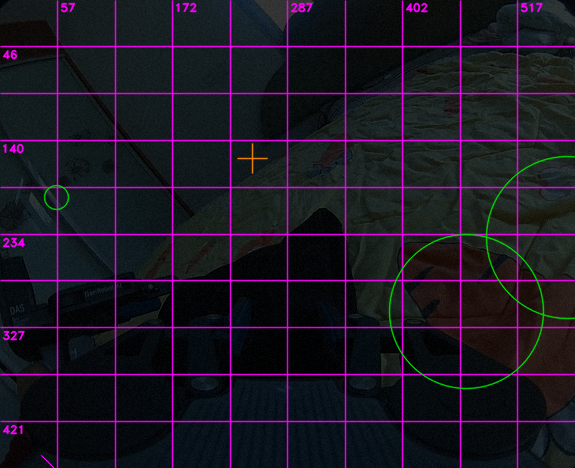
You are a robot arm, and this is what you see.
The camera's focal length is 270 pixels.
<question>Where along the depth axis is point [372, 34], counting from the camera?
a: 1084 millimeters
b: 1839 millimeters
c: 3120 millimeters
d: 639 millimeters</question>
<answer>a</answer>
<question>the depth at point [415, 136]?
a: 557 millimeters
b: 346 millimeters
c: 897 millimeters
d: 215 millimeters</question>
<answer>b</answer>
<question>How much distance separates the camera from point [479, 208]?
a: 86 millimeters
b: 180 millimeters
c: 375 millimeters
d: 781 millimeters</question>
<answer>b</answer>
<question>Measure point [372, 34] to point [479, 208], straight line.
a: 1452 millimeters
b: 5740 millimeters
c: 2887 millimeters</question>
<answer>a</answer>
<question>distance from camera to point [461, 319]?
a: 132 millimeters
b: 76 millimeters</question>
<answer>a</answer>
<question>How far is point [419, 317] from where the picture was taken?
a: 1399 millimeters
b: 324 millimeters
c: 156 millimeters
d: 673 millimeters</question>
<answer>c</answer>
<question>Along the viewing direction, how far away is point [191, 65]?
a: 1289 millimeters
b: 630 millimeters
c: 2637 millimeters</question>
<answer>a</answer>
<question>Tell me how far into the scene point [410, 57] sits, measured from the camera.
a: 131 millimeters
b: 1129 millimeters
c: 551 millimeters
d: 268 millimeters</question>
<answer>b</answer>
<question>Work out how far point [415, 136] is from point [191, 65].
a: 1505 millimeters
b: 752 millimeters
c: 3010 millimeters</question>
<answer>a</answer>
